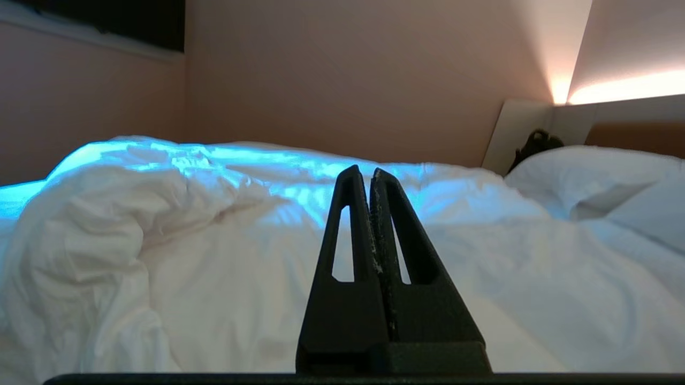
Question: What is the distance between the camera and pixel (619, 145)?
Answer: approx. 1.6 meters

Question: Compare the depth of pixel (192, 330) and pixel (339, 149). Which is farther?
Answer: pixel (339, 149)

Question: Please report the distance between the lens and pixel (62, 36).
Answer: approx. 1.8 meters

Question: What's the camera depth reading for pixel (368, 131)?
Answer: approx. 2.6 meters

Question: If you stretched a string from pixel (665, 218) straight to pixel (62, 36), how long would it be?
Answer: approx. 2.6 meters

Question: How far does pixel (137, 302) lie from the point of view of this shot?
Answer: approx. 0.4 meters

Question: So how far away from us is pixel (665, 218) in this picture?
Answer: approx. 0.9 meters

